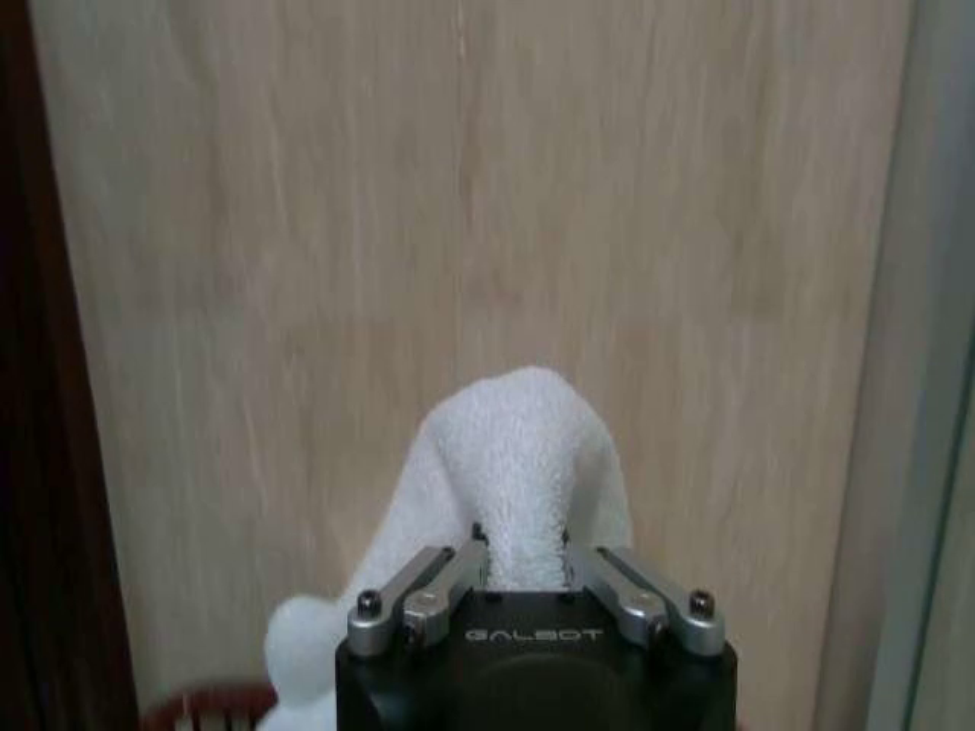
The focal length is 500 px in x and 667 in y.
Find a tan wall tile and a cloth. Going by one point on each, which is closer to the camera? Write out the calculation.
Tan wall tile: pixel (456, 227), depth ≈ 29.9 cm
Cloth: pixel (511, 466), depth ≈ 19.0 cm
Depths: 19.0 < 29.9
Answer: cloth
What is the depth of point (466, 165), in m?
0.293
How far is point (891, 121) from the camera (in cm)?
28.8
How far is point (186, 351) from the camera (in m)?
0.314
